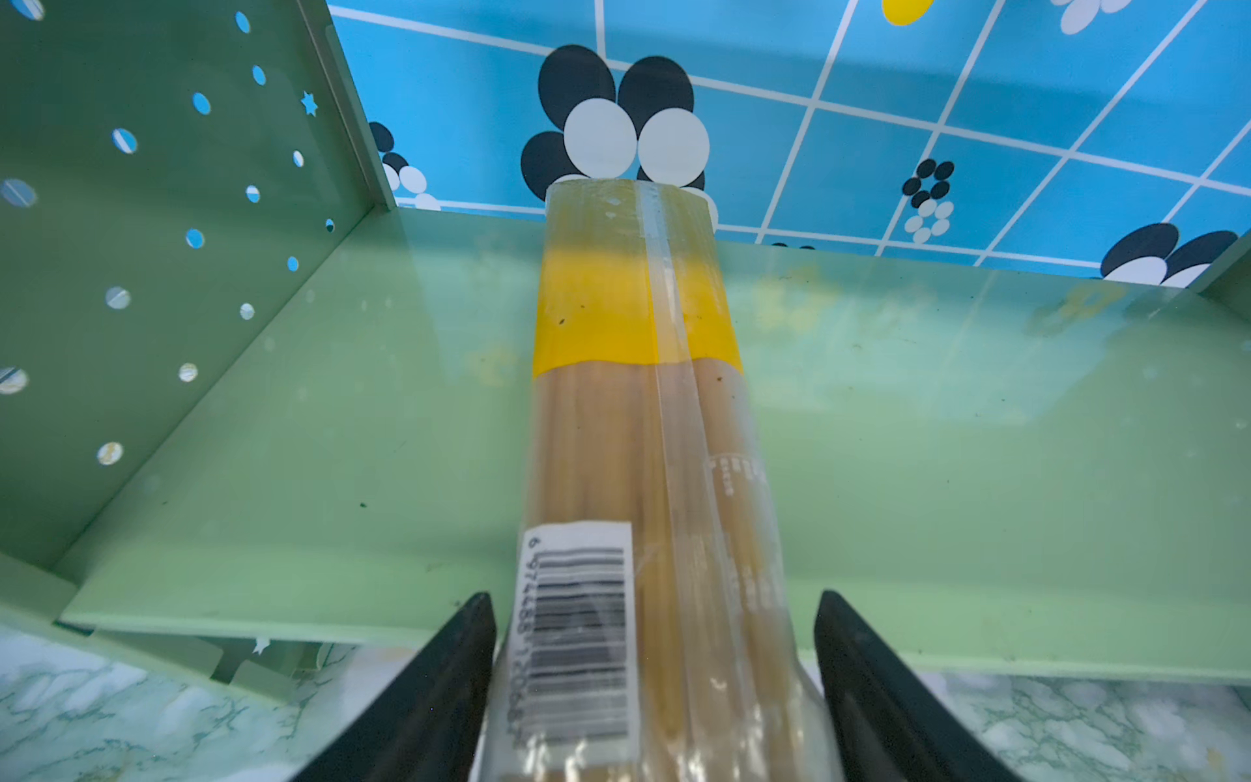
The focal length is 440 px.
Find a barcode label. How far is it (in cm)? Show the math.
Location: (571, 639)
Opposite edges: (507, 649), (635, 644)
Apparent size = √((635 - 507)² + (649 - 644)²) = 128 px
True size ≈ 2.4 cm
Distance = focal length · true size / apparent size = 440 · 2.4 / 128 = 8.2 cm
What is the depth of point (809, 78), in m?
0.31
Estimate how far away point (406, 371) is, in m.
0.17
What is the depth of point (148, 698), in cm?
19.6
